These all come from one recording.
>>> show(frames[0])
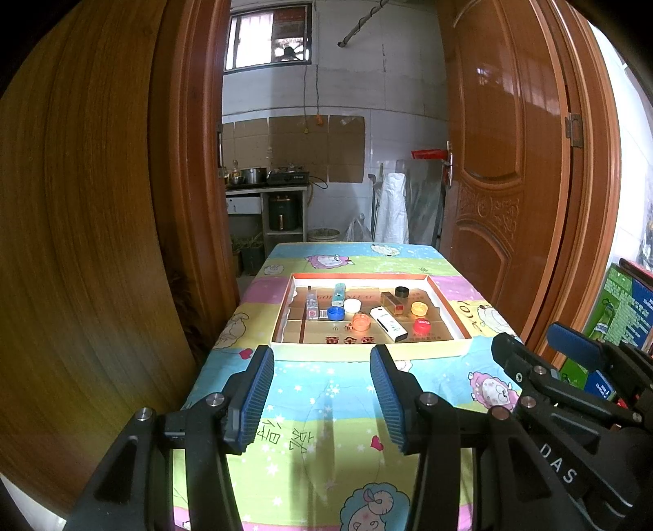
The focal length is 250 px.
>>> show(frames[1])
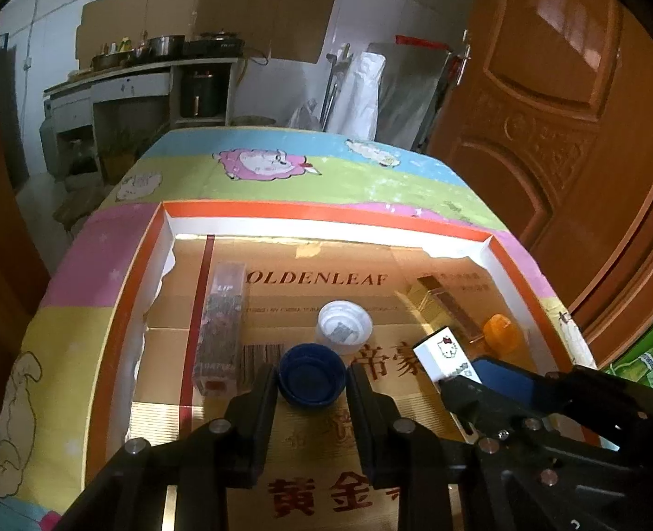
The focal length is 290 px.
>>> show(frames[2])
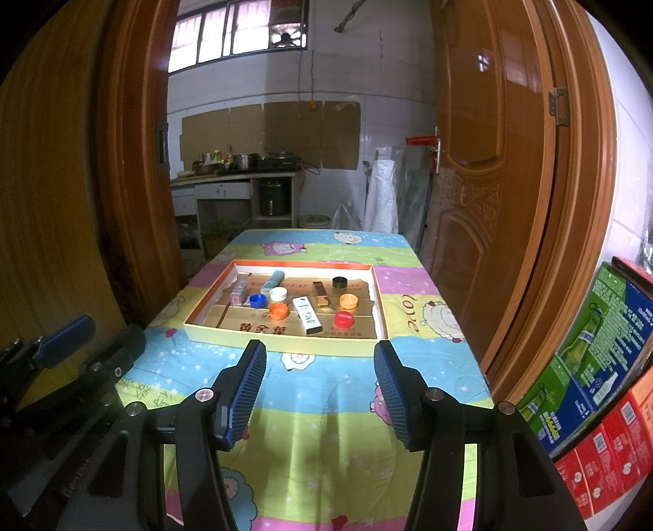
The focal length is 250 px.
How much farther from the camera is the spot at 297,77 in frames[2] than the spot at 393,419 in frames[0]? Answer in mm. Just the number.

1674

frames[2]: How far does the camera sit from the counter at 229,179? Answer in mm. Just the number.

1751

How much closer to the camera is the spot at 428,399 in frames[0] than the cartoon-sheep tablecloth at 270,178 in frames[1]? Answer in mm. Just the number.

225

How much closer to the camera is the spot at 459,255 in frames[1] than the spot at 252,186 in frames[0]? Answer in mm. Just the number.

1516

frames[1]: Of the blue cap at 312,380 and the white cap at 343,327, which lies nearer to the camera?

blue cap

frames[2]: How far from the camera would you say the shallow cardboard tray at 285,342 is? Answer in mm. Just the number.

325

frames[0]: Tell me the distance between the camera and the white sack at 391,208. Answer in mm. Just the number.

1599

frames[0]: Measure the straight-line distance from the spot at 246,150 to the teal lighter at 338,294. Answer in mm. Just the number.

2167

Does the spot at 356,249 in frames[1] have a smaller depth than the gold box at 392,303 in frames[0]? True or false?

true

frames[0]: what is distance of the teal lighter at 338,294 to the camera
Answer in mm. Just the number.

477

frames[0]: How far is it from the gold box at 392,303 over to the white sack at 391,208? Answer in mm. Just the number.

1336

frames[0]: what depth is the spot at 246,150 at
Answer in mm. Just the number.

2042

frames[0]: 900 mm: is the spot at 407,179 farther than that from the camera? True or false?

true

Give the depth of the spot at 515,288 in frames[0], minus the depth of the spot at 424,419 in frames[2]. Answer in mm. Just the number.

582

